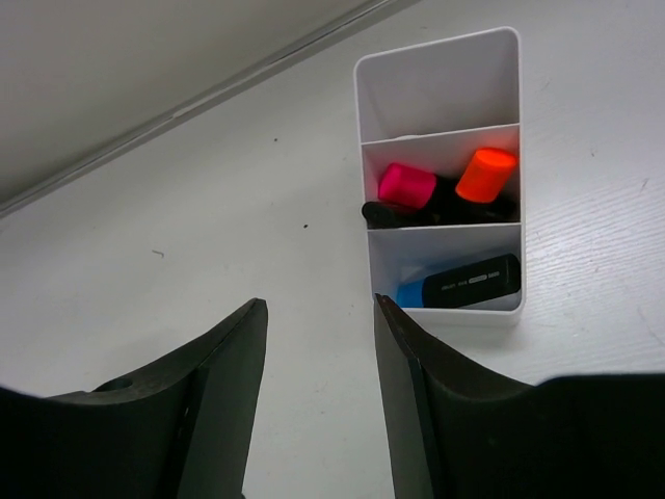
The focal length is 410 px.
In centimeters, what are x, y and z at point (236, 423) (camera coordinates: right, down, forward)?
(-2.5, 4.3, 10.2)

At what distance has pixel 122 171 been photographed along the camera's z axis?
53.0cm

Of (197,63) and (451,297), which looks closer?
(451,297)

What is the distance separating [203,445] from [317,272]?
11.72 inches

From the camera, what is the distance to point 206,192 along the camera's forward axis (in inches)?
18.06

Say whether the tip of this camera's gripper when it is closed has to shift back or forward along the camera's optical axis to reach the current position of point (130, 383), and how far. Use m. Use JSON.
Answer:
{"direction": "back", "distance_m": 0.074}

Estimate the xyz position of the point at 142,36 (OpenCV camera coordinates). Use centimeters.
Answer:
(-21.0, -23.6, 44.5)

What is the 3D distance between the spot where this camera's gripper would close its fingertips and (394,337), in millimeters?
51

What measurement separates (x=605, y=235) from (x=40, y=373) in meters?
0.59

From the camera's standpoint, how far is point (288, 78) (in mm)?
462

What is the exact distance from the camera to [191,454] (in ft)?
0.23

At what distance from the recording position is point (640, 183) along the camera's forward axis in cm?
29.4

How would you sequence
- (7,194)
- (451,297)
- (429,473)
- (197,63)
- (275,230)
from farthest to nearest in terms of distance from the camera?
(7,194) > (197,63) > (275,230) > (451,297) > (429,473)

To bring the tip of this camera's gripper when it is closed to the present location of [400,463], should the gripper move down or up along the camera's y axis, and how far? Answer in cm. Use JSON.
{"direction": "down", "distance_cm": 2.8}

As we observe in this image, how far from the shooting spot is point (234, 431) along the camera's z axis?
10.0 cm

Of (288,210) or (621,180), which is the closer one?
(621,180)

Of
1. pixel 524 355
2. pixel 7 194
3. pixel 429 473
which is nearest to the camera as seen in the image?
pixel 429 473

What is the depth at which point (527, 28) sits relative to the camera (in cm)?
36.6

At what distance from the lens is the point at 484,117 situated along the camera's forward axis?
0.938ft

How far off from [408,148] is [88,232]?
44.8 centimetres

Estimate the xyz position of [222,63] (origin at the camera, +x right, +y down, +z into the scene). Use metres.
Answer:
(-0.138, -0.232, 0.503)

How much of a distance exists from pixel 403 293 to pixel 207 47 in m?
0.38

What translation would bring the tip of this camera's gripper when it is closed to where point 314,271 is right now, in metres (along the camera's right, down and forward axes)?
(-0.013, -0.002, 0.227)

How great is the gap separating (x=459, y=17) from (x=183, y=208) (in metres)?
0.35

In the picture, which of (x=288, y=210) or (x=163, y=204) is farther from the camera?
(x=163, y=204)

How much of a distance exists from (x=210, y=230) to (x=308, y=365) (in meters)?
0.18

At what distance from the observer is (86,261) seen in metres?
0.51
